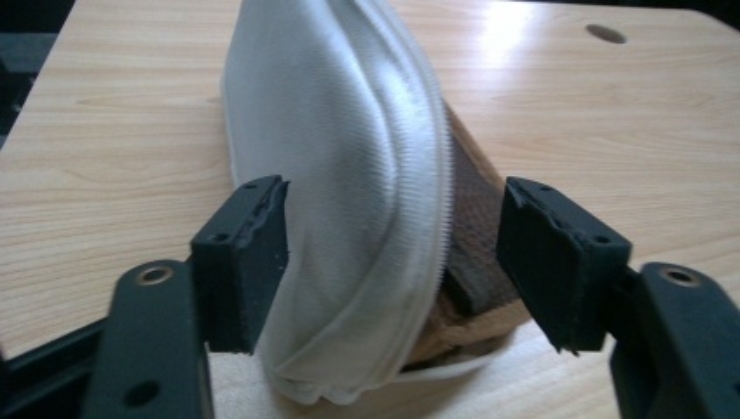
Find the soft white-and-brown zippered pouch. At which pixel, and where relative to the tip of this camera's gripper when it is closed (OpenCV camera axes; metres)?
(367, 201), offset (-0.005, 0.003, -0.021)

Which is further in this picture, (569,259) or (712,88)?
(712,88)

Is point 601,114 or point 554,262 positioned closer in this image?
point 554,262

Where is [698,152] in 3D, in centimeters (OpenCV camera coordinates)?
(26.9, -4.7, 30.7)

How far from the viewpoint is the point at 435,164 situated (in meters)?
0.081

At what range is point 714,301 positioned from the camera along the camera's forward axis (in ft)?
0.207

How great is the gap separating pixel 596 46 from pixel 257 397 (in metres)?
0.485

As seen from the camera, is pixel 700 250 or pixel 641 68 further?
pixel 641 68

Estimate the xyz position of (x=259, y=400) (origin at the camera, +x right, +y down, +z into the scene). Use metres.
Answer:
(-0.042, 0.071, 0.141)

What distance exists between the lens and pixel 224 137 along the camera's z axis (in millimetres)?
233

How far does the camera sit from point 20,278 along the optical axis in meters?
0.158

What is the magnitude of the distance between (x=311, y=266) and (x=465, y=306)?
6.3 centimetres

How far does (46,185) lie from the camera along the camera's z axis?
7.49 inches

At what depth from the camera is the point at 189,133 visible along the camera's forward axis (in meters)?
0.231

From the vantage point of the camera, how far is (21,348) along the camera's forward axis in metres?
0.141

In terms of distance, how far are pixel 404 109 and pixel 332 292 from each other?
0.048m

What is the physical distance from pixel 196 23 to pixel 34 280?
251 mm

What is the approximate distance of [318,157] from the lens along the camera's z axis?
107mm
